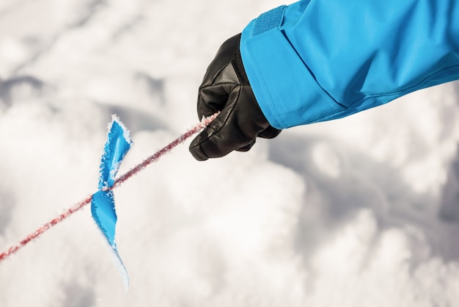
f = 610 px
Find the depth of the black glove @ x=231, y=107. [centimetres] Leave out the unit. 68.5
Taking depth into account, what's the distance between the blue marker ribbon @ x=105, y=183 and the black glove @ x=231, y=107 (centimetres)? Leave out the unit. 16.2
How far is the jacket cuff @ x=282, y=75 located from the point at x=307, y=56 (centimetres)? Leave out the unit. 3.2
